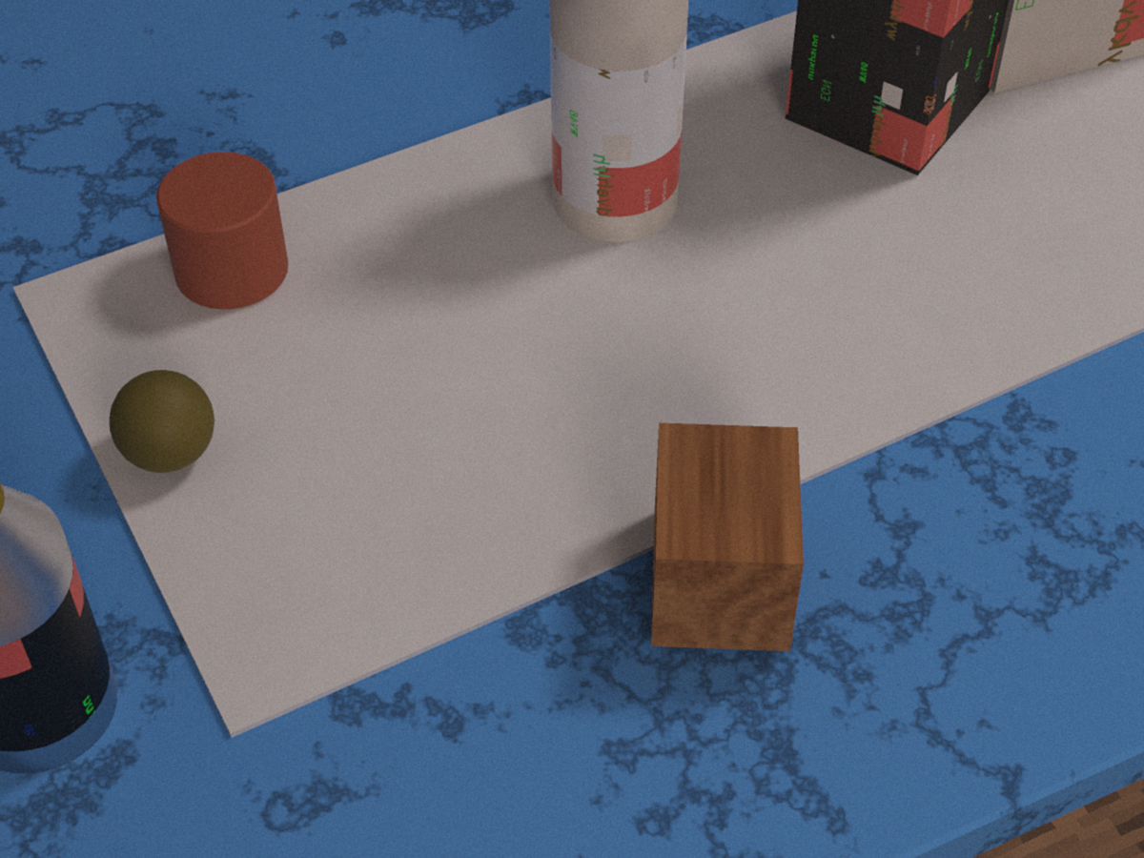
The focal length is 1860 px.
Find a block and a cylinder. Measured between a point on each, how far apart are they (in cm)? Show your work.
Block: pixel (726, 537), depth ≈ 63.9 cm
Cylinder: pixel (223, 230), depth ≈ 74.9 cm
Gap in the image plane ≈ 22.6 cm
Depth gap = 74.9 − 63.9 = 11.0 cm
Straight-line distance = √(gap in the image plane² + depth gap²) = √(22.6² + 11.0²) = 25.1 cm
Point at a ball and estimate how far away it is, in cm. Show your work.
Location: (161, 420)
Edges: (109, 421), (214, 421)
Size in the image = 214 − 109 = 105 px
Real size ≈ 3.9 cm
Depth = focal length × real size / size in the image = 1860 × 3.9 / 105 = 69.1 cm
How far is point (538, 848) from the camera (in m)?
0.62
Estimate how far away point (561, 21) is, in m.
0.73
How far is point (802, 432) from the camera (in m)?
0.74
